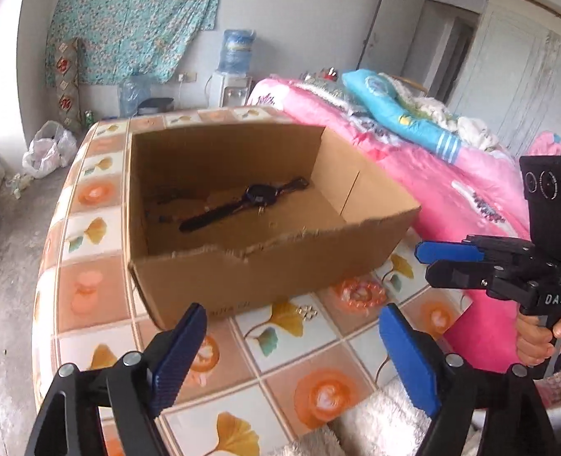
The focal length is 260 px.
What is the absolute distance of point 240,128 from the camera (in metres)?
0.33

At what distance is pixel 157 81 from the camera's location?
153.8 centimetres

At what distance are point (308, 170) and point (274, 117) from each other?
0.32 meters

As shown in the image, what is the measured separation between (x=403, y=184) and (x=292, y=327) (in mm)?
404

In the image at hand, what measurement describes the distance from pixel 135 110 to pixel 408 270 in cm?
191.0

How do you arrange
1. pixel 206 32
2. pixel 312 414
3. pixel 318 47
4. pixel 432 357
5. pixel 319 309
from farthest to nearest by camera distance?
pixel 318 47
pixel 206 32
pixel 319 309
pixel 312 414
pixel 432 357

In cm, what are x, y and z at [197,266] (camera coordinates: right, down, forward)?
(-5.5, 2.5, 16.0)

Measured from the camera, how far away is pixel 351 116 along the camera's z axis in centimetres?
75.6

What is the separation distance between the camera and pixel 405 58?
2243mm

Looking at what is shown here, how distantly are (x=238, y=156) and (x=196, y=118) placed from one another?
1.145 ft

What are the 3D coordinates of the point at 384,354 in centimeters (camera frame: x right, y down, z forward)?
(11.4, 13.8, 23.8)

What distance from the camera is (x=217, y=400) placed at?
0.17 meters

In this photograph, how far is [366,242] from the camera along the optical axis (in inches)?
9.79

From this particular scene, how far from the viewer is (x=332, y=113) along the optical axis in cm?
69.8

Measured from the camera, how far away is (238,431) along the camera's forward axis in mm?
159

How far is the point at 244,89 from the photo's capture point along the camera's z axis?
1784 millimetres

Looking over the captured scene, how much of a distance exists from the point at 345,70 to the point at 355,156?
237.1 cm

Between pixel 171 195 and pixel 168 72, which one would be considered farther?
pixel 168 72

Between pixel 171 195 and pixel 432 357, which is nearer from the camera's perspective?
pixel 432 357

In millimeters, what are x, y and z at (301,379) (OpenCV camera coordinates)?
(19, 139, 206)

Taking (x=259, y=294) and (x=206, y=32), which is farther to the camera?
(x=206, y=32)

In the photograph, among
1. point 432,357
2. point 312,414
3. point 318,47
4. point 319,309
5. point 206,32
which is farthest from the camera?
point 318,47

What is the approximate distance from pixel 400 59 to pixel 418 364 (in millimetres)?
3206
